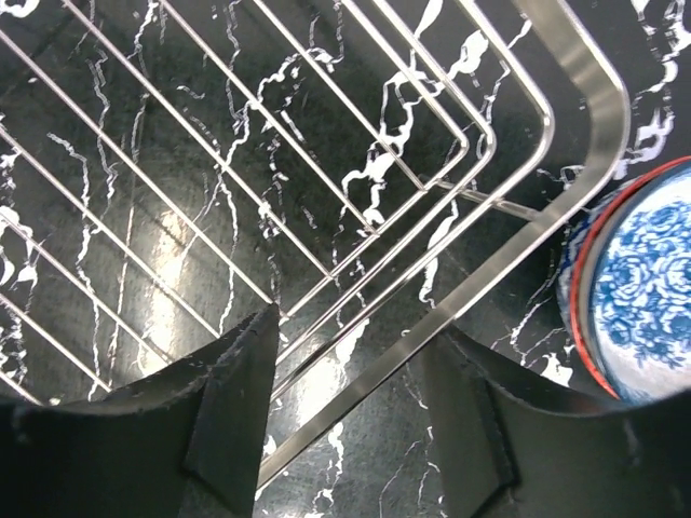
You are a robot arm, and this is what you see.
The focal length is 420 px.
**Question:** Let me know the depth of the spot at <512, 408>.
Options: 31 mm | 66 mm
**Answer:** 66 mm

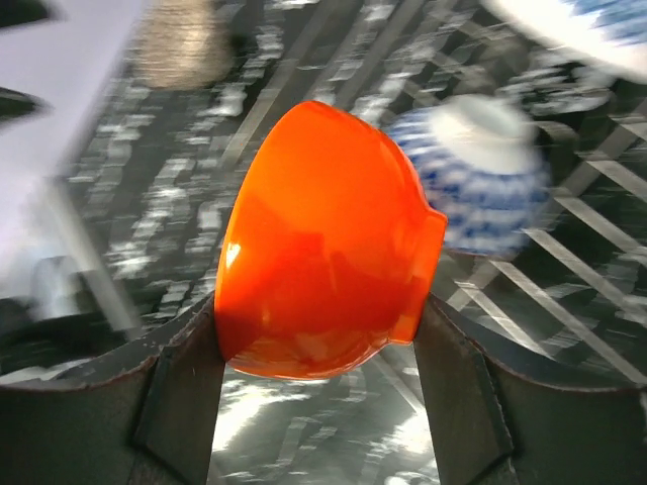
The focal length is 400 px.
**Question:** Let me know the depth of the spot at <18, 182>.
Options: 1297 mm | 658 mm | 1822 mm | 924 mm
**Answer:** 658 mm

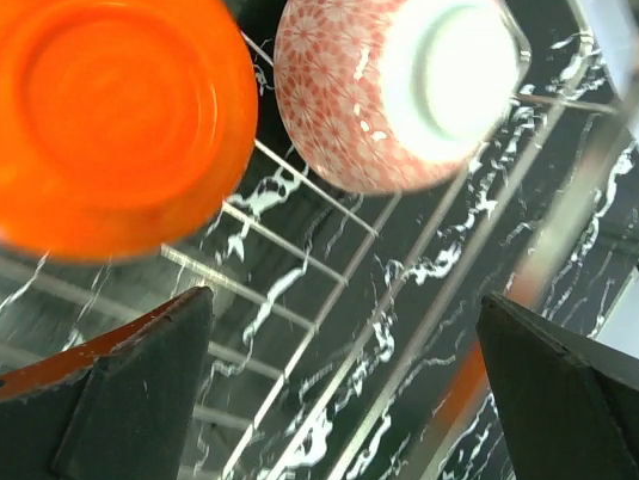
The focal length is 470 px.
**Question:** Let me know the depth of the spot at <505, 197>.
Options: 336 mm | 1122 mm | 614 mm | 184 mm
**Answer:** 336 mm

